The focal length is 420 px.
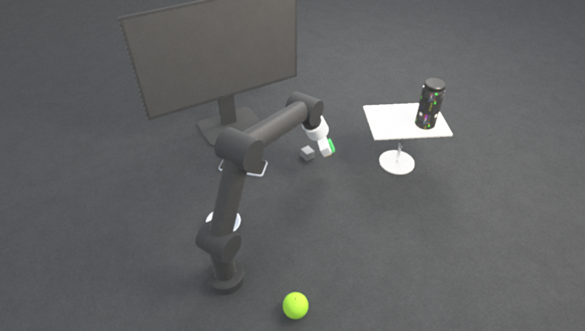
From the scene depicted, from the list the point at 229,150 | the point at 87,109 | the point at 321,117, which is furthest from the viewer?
the point at 87,109

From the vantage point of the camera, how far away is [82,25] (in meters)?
2.268

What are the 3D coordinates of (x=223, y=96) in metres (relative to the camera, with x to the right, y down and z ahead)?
(-0.246, -0.246, 1.498)

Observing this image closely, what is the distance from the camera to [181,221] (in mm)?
1264

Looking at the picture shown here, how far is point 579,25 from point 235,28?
76.30 inches

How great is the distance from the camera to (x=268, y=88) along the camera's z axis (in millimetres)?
1799

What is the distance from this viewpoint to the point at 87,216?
4.197ft

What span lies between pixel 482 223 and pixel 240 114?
93.8cm

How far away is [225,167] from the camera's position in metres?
0.922

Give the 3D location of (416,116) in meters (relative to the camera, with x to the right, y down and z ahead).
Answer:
(0.376, -0.148, 1.283)

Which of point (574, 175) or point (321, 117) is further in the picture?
point (574, 175)

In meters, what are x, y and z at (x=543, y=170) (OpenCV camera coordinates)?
(0.842, 0.017, 1.419)

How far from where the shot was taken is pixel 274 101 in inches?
67.98

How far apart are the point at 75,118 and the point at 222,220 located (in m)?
1.024

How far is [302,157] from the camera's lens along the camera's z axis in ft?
4.834

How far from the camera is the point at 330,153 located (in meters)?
1.277

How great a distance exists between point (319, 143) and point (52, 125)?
1.061 metres

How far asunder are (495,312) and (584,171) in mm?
693

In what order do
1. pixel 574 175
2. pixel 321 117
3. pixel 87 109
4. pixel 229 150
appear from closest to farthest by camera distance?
1. pixel 229 150
2. pixel 321 117
3. pixel 574 175
4. pixel 87 109

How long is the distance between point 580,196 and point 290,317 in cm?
100.2

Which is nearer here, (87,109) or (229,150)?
(229,150)

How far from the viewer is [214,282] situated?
1.072m

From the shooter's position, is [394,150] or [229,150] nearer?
[229,150]
